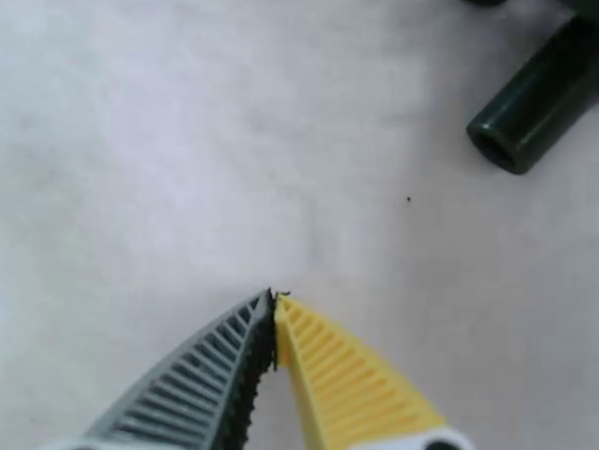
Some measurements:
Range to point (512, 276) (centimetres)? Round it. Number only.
13
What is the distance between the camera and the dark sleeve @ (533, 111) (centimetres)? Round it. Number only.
13
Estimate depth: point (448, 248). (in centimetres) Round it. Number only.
14
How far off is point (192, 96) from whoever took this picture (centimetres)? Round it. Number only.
14
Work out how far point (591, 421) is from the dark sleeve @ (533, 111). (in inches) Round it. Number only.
4
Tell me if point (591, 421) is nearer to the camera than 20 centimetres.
Yes
